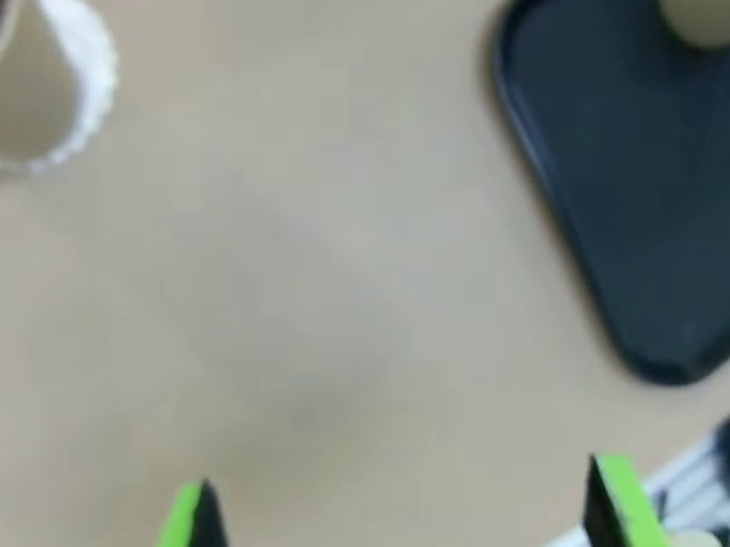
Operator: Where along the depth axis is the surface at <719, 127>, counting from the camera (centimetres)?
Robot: 39.4
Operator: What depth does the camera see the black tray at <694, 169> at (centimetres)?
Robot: 39.1
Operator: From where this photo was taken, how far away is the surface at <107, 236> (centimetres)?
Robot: 32.8
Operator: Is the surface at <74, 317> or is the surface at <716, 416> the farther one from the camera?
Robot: surface at <716, 416>
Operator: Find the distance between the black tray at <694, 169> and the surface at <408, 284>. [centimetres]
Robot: 20.3
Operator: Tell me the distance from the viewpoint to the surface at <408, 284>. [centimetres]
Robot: 36.0
